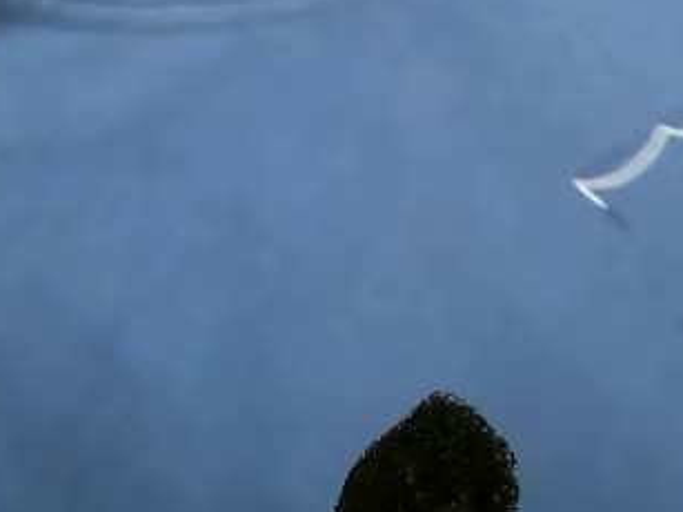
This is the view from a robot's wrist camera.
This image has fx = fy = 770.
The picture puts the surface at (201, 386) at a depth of 14.8 centimeters.
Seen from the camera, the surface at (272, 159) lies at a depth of 15.7 centimeters.
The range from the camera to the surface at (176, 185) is 15.3 centimeters.
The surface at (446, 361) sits 15.6 centimeters from the camera.
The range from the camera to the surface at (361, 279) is 15.6 centimeters.
